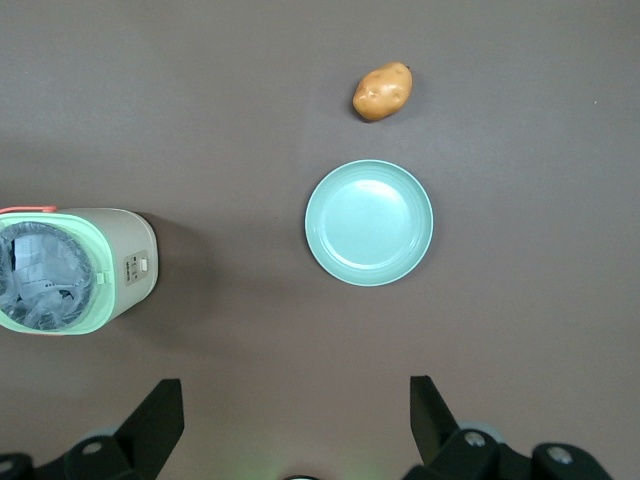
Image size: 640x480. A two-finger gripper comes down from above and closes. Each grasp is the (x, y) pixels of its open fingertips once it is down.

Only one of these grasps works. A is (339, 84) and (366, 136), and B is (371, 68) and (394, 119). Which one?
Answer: B

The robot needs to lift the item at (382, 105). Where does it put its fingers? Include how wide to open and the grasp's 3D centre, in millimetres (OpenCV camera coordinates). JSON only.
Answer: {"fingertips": [[369, 67], [395, 121]], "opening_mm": 86, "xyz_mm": [86, -216, 568]}

